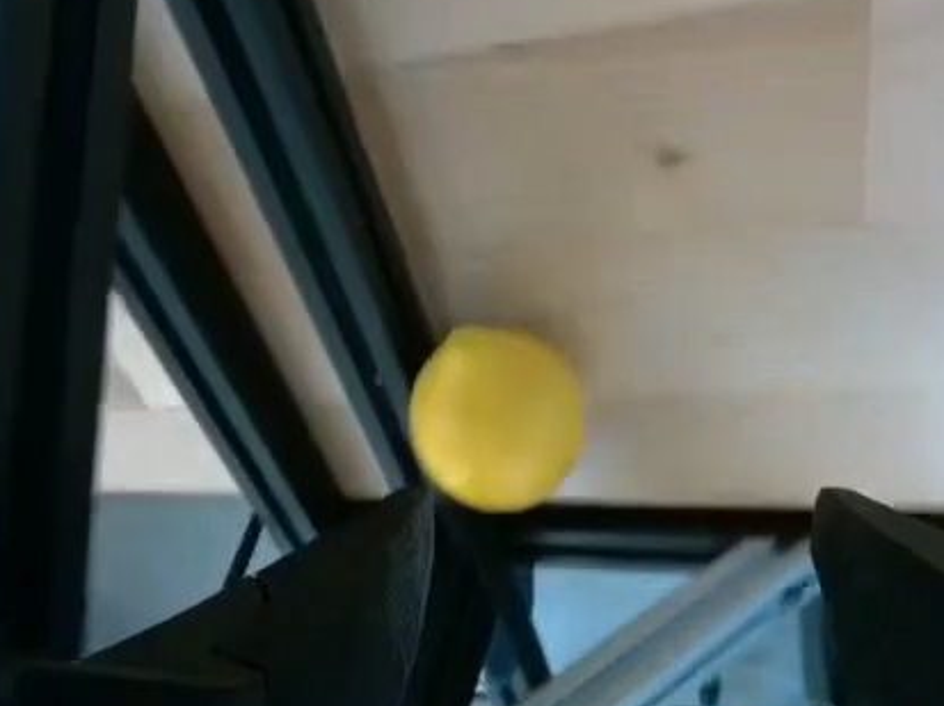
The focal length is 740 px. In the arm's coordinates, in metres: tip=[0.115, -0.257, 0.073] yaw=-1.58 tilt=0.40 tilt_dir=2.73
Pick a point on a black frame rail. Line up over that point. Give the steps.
Black frame rail: at (291, 218)
Where the gripper would land: (638, 221)
Offset right in the image ≈ -0.079 m
Offset up in the image ≈ 0.004 m
Image right, in the arm's axes = (cos(yaw), sin(yaw)) = (cos(-1.58), sin(-1.58)) = (-0.009, -1.000)
Image up, in the arm's axes = (-sin(yaw), cos(yaw)) = (1.000, -0.009)
Move = offset right × image right + offset up × image up = -0.079 × (-0.009, -1.000) + 0.004 × (1.000, -0.009) = (0.005, 0.079) m
Target = tip + move = (0.115, -0.257) + (0.005, 0.079) = (0.120, -0.178) m
Distance to move = √(0.005² + 0.079²) = 0.079 m
Lined up to begin with (within 0.02 m)? 0.079 ≥ 0.02, so no
